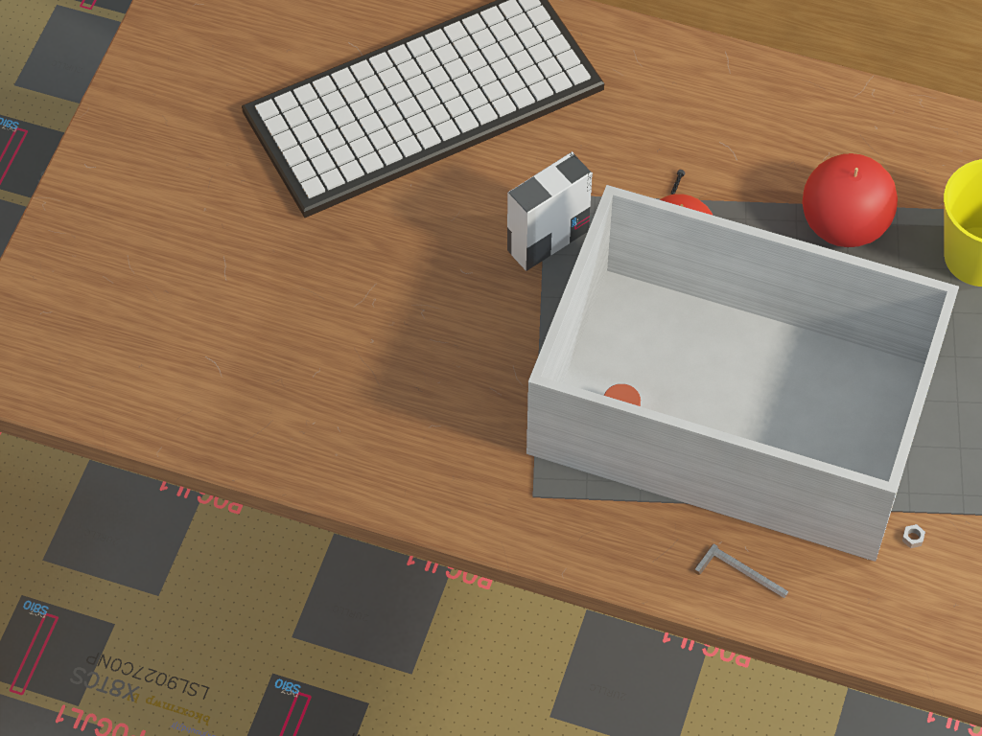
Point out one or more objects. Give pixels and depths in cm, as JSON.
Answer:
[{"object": "box", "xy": [549, 211], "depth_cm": 215.4}, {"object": "nut", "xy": [913, 530], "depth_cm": 208.0}]

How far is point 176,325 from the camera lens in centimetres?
218.5

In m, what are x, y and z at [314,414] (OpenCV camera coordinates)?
(-0.149, 0.039, 2.141)

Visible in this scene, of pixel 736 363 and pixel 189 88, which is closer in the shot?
pixel 736 363

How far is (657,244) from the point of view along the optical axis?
2146mm

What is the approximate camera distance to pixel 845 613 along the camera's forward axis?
2.048 m

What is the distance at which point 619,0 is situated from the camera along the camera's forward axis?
2.674 m

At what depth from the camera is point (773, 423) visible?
213.0 cm

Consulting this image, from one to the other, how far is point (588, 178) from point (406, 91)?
8.88 inches

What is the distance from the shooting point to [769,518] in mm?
2069

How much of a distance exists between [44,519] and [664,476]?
3.376 ft

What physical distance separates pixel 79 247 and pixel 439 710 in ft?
2.535

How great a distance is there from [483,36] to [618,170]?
0.182 meters

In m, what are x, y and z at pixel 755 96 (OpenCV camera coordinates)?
(0.240, -0.247, 2.308)

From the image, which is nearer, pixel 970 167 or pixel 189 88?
pixel 970 167

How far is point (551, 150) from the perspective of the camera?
227.8cm

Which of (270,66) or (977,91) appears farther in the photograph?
(977,91)

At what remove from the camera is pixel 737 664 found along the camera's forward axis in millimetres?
2780
